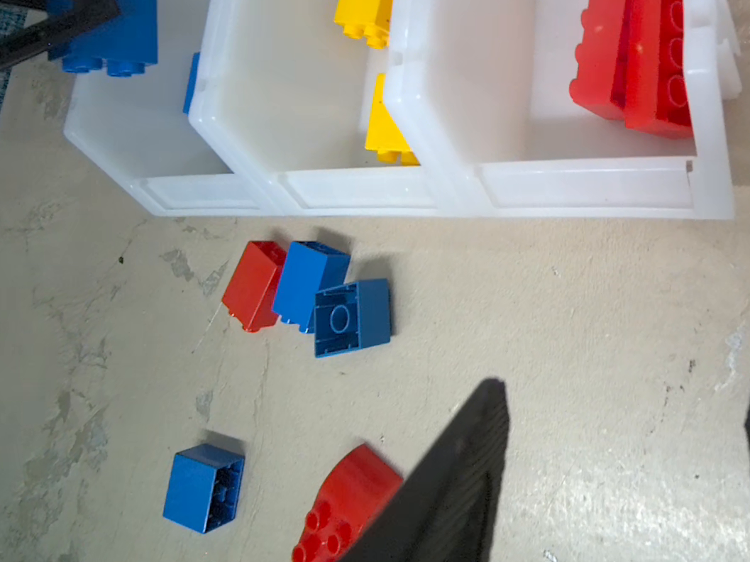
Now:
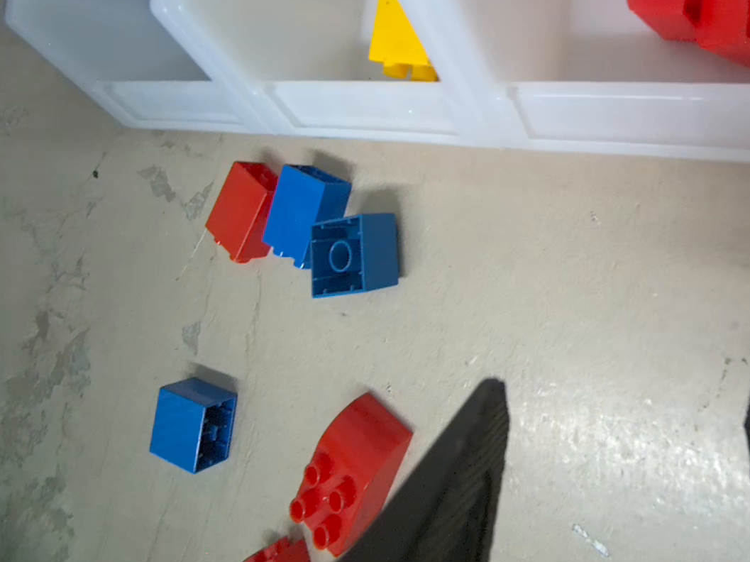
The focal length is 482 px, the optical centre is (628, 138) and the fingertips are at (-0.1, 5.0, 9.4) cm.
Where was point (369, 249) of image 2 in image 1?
[364, 312]
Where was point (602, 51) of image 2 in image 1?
[555, 131]
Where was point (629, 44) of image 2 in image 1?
[575, 124]
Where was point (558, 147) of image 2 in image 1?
[521, 214]
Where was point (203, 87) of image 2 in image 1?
[226, 179]
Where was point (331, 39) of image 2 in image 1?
[333, 130]
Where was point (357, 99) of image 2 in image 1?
[355, 183]
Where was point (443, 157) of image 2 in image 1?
[427, 227]
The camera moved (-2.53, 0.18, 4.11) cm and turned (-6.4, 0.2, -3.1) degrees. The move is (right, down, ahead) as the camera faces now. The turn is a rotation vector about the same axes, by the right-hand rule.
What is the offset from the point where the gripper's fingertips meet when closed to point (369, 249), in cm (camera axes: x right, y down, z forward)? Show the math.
Same point in image 1: (364, 312)
Lens distortion: small, but non-square pixels can throw off triangulation
Depth by eye ~ 21.5 cm
Right of the camera ~ -11.6 cm
Down from the camera ~ 4.7 cm
Offset = (right, down, depth) - fingertips = (-11.6, 4.7, 21.5) - (-0.1, 5.0, 9.4) = (-11.5, -0.3, 12.1) cm
Is that point where the fingertips would close? no
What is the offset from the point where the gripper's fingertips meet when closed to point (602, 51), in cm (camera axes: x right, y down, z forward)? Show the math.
Same point in image 1: (555, 131)
Lens distortion: small
With the camera's turn undone = (555, 131) rotated by (6.4, -0.2, 3.1) degrees = (555, 73)
Parallax in x = 555 - 602 = -47 px
Pixels from centre = 555 - 628 = -73 px
Depth = (focal length * move right - pixels from centre * move ahead) / parallax = (482 * (-2.53) - (-73) * 4.11) / (-47) = (-1219.46 - (-300.03)) / (-47) = -919.43 / (-47) = 19.6 cm
Right of the camera ~ -1.0 cm
Down from the camera ~ -3.3 cm
Offset = (right, down, depth) - fingertips = (-1.0, -3.3, 19.6) - (-0.1, 5.0, 9.4) = (-0.9, -8.3, 10.2) cm
Is that point where the fingertips would close? no
